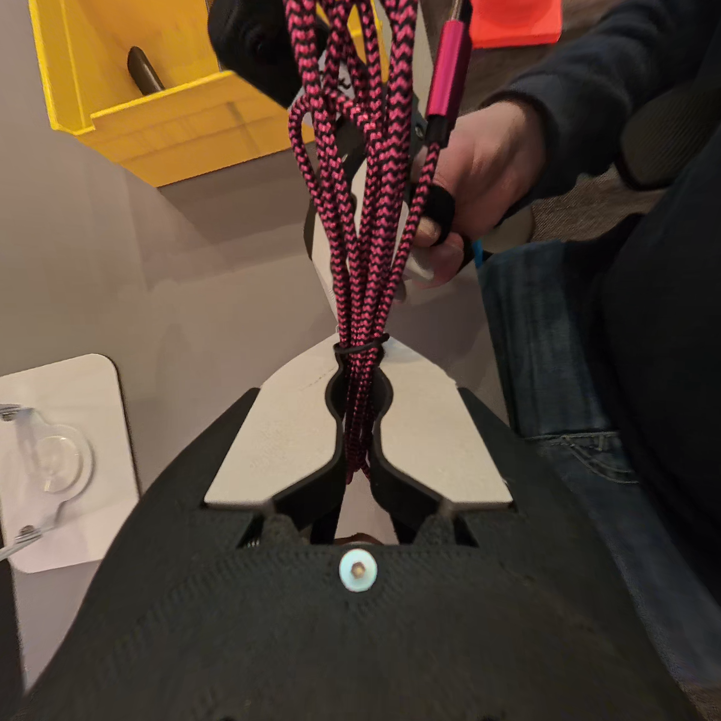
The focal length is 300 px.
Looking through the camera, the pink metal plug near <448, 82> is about 2.8 in away.
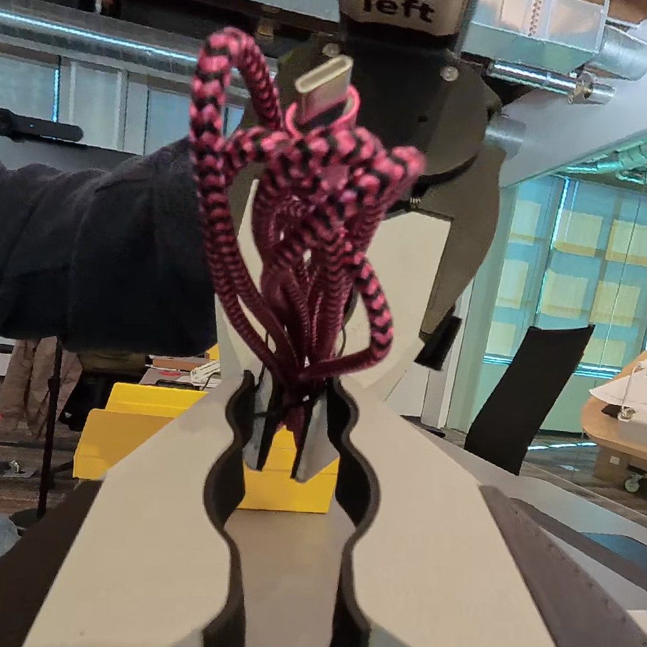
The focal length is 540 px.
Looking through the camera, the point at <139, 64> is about 178.8 in away.
